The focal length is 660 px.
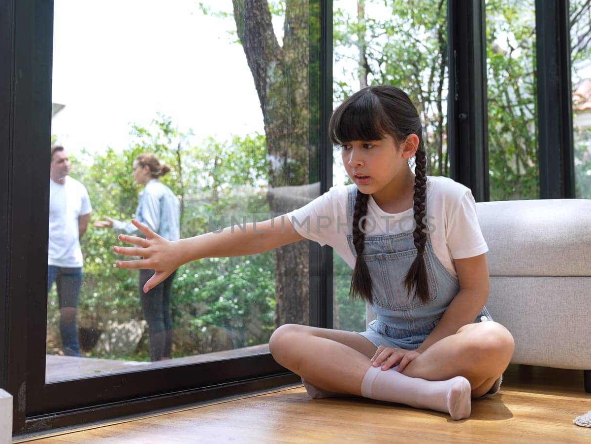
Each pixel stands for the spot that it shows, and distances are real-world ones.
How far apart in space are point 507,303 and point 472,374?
1.60 ft

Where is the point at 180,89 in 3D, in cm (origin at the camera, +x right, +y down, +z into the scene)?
(-34, -39, 197)

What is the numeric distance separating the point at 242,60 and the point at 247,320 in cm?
80

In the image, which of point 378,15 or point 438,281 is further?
point 378,15

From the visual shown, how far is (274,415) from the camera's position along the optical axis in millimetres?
1522

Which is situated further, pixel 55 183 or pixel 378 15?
pixel 378 15

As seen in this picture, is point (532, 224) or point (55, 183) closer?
point (55, 183)

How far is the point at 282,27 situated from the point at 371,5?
61 centimetres

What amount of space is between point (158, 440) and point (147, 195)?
102 centimetres

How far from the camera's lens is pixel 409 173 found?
5.77ft

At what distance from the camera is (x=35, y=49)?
1404 mm

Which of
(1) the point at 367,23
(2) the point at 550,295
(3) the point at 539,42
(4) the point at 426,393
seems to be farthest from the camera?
(3) the point at 539,42

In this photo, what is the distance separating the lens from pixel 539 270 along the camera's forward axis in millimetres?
1888

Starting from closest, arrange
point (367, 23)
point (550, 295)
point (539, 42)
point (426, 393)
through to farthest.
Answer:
point (426, 393)
point (550, 295)
point (367, 23)
point (539, 42)

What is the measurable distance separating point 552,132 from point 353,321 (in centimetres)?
168

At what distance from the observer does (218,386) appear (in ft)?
5.89

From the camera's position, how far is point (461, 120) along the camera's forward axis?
3.04m

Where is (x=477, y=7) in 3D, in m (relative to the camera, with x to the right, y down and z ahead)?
(0.85, -1.00, 3.07)

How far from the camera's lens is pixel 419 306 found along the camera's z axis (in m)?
1.69

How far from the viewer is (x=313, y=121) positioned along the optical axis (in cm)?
222

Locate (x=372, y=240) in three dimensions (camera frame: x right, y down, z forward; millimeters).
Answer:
(199, 46, 1701)

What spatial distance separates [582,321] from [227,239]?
3.28ft

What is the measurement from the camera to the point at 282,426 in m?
1.38
